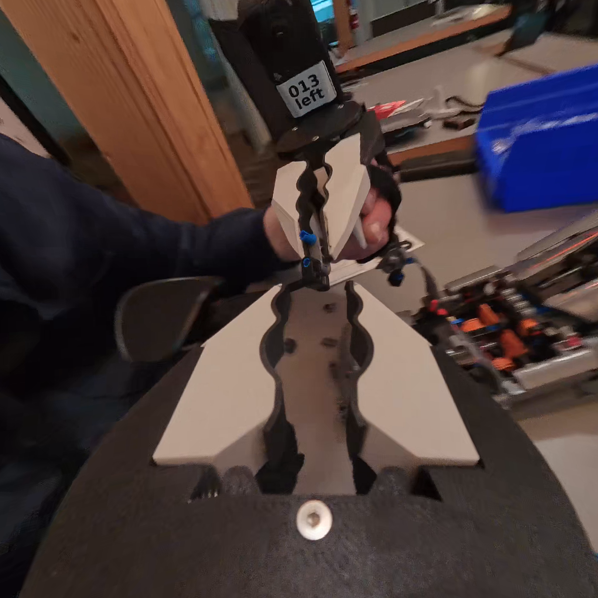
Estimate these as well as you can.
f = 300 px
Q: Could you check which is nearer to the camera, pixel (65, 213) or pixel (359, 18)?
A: pixel (65, 213)
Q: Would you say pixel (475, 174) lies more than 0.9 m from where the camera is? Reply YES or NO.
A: NO
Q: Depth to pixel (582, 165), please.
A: 0.333 m
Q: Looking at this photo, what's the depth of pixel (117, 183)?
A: 2.057 m
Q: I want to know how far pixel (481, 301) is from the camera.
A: 0.265 m
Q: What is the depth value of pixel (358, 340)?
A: 0.103 m
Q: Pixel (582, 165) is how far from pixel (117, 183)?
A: 2.353 m
